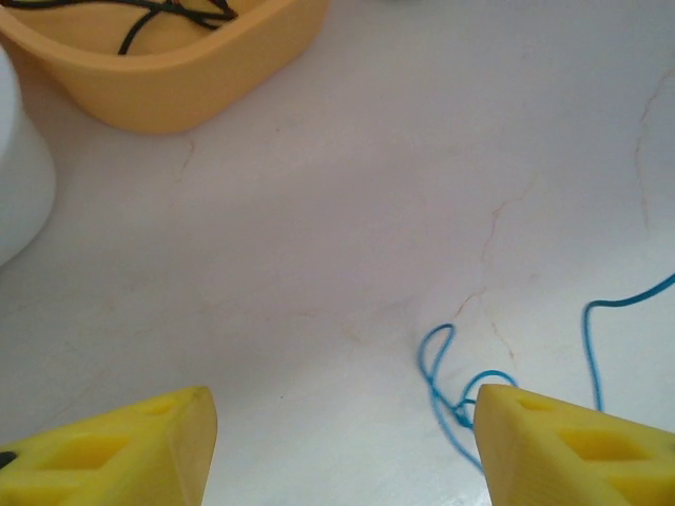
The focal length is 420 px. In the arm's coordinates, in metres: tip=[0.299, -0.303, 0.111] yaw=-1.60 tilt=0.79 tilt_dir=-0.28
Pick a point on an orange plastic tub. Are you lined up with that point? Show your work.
Orange plastic tub: at (184, 71)
Spot straight below the gripper: (293, 397)
Offset right in the image ≈ -0.049 m
Offset up in the image ≈ 0.113 m
Image right, in the arm's axes = (cos(yaw), sin(yaw)) = (cos(-1.60), sin(-1.60)) = (-0.029, -1.000)
Image up, in the arm's axes = (-sin(yaw), cos(yaw)) = (1.000, -0.029)
Move = offset right * image right + offset up * image up = -0.049 * (-0.029, -1.000) + 0.113 * (1.000, -0.029) = (0.114, 0.046) m
Target = tip + move = (0.299, -0.303) + (0.114, 0.046) = (0.413, -0.257) m
Length of the move = sqrt(0.114^2 + 0.046^2) = 0.123 m
Lined up (within 0.02 m)? 0.123 >= 0.02, so no
